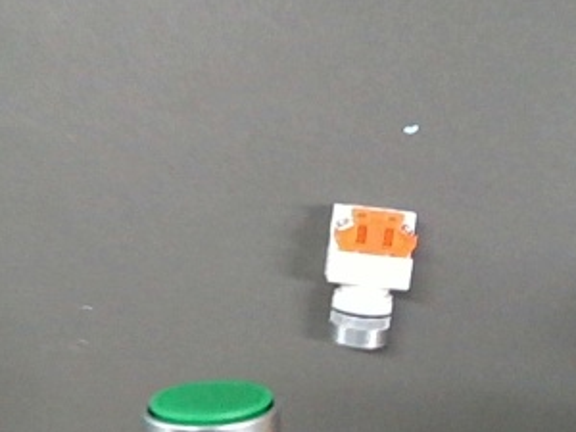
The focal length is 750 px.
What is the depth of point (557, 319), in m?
0.36
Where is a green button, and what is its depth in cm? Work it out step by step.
Pixel: (208, 402)
Edges: (150, 403), (271, 403)
Size in pixels = 271 - 150 = 121 px
Actual size ≈ 2.4 cm
Distance = focal length * actual size / size in pixels = 750 * 2.4 / 121 = 14.9 cm
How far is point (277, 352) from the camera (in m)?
0.36
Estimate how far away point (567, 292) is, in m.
0.36
